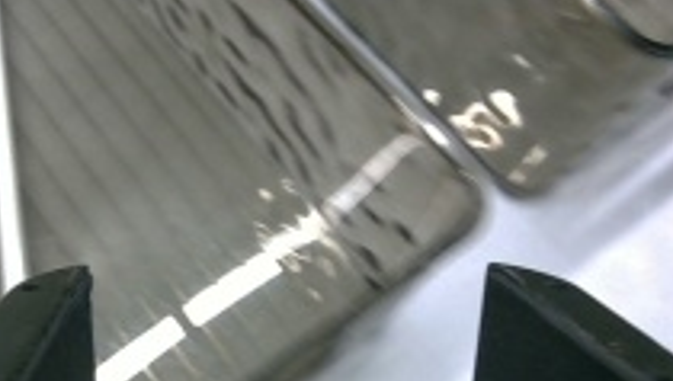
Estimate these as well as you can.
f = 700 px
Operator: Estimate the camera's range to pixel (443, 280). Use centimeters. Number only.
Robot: 21.2
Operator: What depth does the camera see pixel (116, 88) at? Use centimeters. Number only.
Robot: 22.5
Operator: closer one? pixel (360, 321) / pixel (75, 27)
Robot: pixel (360, 321)
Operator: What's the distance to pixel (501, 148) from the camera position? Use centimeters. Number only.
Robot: 21.6
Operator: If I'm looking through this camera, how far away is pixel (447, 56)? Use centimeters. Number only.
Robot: 21.3
